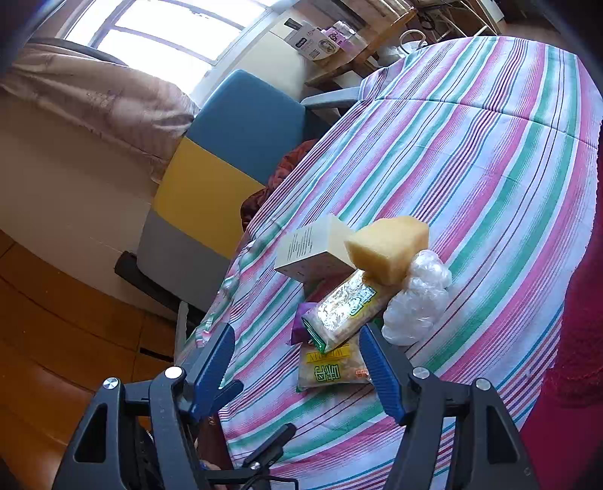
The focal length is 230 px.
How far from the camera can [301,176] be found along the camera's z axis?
45.6cm

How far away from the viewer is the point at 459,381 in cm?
12.1

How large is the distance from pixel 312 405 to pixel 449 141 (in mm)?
343

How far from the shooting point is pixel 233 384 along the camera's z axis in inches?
8.31

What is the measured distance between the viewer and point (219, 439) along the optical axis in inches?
11.89

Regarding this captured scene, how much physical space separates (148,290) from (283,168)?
3.572 ft

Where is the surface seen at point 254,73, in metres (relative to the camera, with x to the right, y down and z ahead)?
(-0.219, -0.986, 0.888)

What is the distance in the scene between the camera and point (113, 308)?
1.25 meters

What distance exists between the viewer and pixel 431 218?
0.658 ft

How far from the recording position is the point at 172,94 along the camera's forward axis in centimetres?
71.0

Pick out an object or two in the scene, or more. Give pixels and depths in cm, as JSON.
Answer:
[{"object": "purple packet", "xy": [300, 328], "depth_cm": 23.9}]

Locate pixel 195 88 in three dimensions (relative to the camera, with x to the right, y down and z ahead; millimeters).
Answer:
(-552, -950, 905)

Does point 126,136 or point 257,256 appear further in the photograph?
point 126,136

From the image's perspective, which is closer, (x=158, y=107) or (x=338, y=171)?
(x=338, y=171)

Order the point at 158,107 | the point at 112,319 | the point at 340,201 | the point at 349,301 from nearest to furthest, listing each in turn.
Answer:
the point at 349,301 < the point at 340,201 < the point at 158,107 < the point at 112,319

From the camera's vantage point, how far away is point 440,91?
23.1 cm

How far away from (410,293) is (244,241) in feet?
1.49

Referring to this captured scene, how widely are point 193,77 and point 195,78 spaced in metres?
0.02
